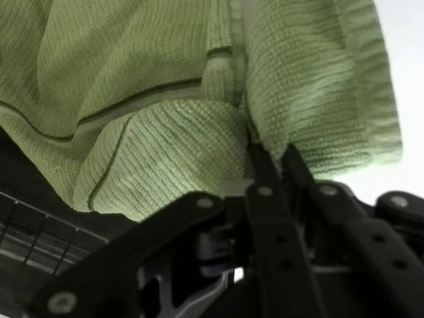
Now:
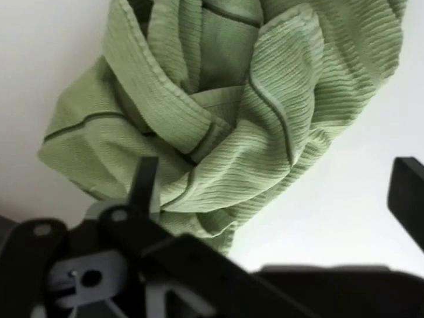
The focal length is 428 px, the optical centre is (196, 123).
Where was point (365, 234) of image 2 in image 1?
[404, 173]
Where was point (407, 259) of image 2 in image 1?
out of view
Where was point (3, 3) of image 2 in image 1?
out of view
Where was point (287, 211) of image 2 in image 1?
hidden
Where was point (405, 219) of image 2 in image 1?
on the gripper
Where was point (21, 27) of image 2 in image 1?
out of view
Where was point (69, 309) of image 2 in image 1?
on the gripper
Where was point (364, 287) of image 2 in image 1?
on the gripper
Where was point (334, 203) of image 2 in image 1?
hidden
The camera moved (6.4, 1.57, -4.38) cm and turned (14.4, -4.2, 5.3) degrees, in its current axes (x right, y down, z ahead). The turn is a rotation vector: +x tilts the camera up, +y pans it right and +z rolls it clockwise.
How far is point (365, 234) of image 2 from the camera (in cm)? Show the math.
Match in image 1: (404, 173)
Lens distortion: small
Without the rotation = (404, 173) rotated by (-14.4, 4.2, -5.3) degrees = (468, 269)
Parallax in x = 468 - 365 = 103 px
Pixels from centre = 468 - 196 = 272 px
Depth = (focal length * move right - pixels from centre * move ahead) / parallax = (428 * 6.4 - 272 * (-4.38)) / 103 = (2739.2 - (-1191.36)) / 103 = 3930.56 / 103 = 38.2 cm
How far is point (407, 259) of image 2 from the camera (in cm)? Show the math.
Match in image 1: out of view, so can't triangulate
Estimated depth: about 38.5 cm
